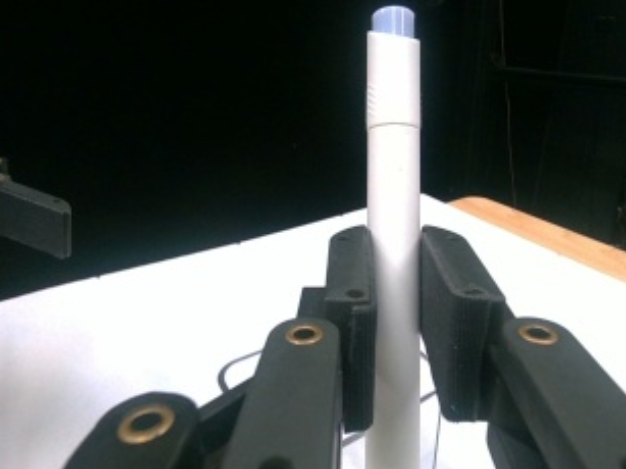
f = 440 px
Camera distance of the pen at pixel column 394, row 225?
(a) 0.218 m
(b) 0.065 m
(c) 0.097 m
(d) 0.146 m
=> c
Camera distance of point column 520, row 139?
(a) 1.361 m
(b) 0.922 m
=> a
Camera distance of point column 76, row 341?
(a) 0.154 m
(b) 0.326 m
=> b
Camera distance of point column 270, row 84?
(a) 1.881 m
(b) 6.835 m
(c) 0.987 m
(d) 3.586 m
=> c
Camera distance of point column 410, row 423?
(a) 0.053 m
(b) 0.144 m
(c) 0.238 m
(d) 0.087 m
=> d
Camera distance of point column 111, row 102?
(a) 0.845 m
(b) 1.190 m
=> a
